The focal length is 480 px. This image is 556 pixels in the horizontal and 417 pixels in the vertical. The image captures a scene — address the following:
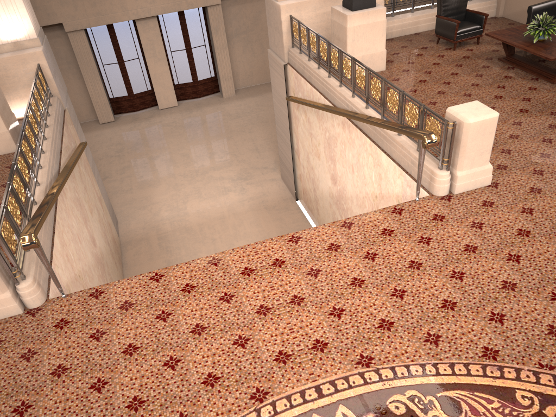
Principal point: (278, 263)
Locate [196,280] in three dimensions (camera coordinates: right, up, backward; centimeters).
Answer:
(-76, -16, -447)

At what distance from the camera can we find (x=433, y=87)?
23.9 ft

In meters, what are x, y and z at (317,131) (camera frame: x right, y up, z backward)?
(0.68, 2.24, -8.15)

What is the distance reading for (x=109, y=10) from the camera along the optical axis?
1318 centimetres

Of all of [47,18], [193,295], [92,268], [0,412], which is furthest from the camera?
[47,18]

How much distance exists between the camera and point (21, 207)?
483cm

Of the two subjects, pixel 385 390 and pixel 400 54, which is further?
pixel 400 54

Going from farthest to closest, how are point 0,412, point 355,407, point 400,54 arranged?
point 400,54
point 0,412
point 355,407

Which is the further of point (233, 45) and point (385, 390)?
point (233, 45)

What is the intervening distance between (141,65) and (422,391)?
14.4 metres

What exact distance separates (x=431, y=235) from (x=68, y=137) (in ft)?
19.7

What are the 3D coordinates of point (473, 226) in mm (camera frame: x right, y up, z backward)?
(1902, 358, -4661)

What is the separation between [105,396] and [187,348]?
2.29 feet

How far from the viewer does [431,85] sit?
289 inches

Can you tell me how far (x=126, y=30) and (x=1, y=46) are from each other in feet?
24.1

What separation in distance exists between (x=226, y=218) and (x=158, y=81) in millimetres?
6947

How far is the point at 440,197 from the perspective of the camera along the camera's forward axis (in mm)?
5080

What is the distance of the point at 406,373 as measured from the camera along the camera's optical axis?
11.4 ft

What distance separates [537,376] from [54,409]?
3.49 meters

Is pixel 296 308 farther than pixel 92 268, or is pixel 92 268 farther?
pixel 92 268

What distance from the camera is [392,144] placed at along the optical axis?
5734 mm

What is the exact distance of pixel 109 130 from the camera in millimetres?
14655

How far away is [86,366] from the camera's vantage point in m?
3.82
